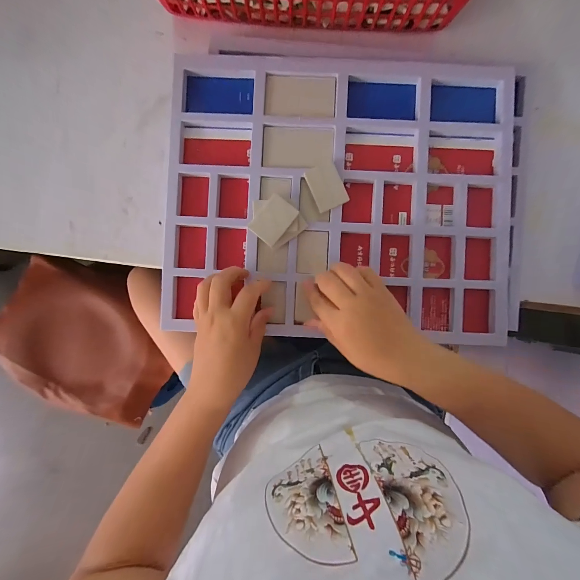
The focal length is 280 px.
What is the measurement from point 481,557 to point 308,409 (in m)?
0.177

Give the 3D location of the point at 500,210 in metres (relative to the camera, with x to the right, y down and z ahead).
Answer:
(0.262, -0.099, 0.345)

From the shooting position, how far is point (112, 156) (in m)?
0.389

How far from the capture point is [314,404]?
1.034 feet

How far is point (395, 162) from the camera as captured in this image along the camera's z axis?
1.171ft

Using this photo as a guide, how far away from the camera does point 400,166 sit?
356 mm

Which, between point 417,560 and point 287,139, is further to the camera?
point 287,139

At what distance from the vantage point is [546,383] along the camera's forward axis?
1.977 feet

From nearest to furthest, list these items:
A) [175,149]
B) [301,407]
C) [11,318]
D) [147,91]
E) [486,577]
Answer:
[486,577] < [301,407] < [175,149] < [147,91] < [11,318]

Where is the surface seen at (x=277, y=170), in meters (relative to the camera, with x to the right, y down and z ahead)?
(-0.016, -0.150, 0.346)

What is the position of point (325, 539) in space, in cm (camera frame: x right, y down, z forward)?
(2.2, 15.8, 17.5)

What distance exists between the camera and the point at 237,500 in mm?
209

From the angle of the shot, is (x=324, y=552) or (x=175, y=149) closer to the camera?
(x=324, y=552)

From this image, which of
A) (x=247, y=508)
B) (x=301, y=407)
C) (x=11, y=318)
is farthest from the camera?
(x=11, y=318)

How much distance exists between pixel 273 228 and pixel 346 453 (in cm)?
24.0

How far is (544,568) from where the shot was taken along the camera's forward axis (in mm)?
148

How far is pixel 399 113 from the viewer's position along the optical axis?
1.162 feet

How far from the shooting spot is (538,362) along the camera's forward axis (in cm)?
62.2

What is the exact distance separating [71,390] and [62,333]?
0.120m

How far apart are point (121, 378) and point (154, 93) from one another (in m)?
0.521

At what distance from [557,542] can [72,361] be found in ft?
2.444

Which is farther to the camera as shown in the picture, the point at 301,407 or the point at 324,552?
the point at 301,407

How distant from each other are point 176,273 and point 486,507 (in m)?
0.361
